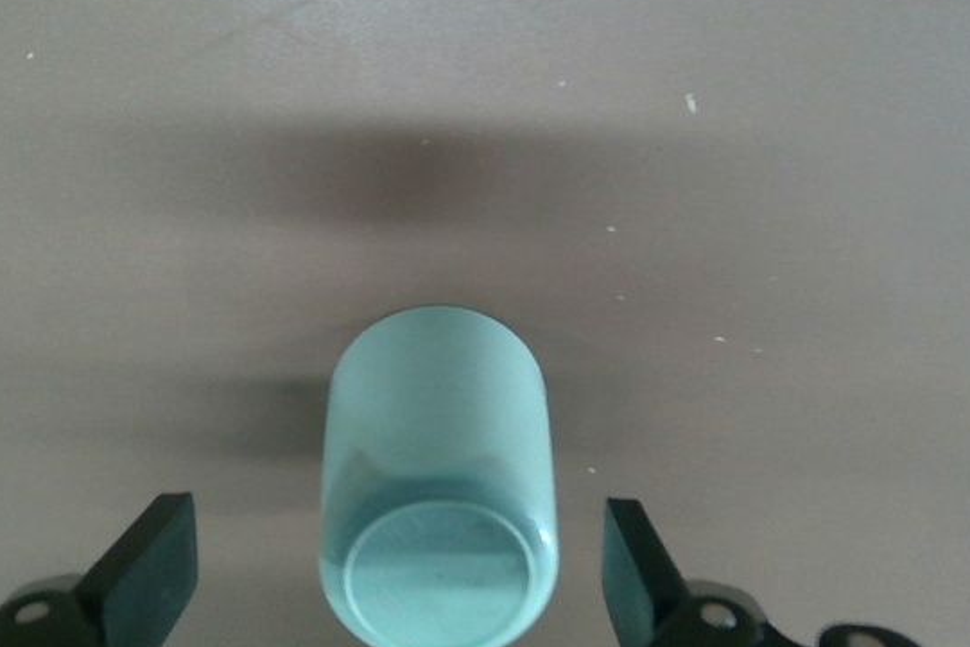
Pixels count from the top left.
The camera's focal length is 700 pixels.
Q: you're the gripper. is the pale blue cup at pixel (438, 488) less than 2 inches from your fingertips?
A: yep
